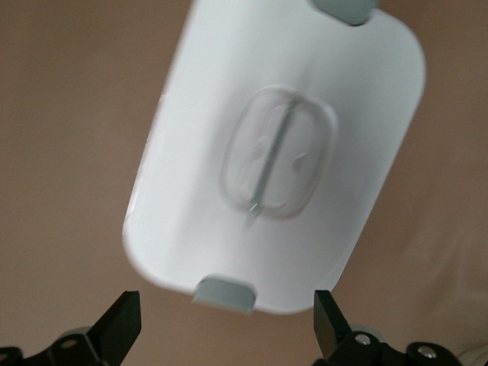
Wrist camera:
Find the lid. Give the pixel, then the depth in centimetres. Format: JSON
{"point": [305, 85], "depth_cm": 27.7}
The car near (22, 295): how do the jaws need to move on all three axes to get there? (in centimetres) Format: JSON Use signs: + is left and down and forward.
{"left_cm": null, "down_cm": null, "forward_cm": null}
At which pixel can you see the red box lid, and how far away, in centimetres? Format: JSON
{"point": null, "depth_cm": null}
